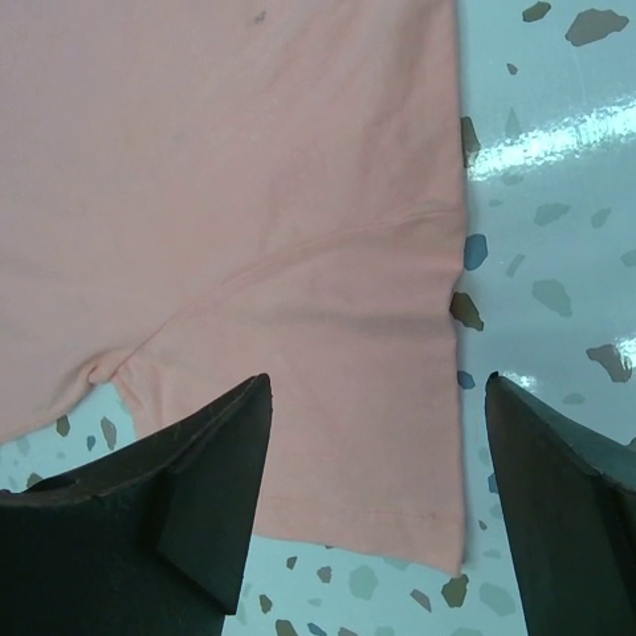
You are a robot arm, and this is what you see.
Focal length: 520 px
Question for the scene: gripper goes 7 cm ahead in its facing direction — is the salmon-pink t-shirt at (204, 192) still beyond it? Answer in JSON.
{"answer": true}
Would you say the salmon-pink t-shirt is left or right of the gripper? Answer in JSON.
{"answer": "left"}
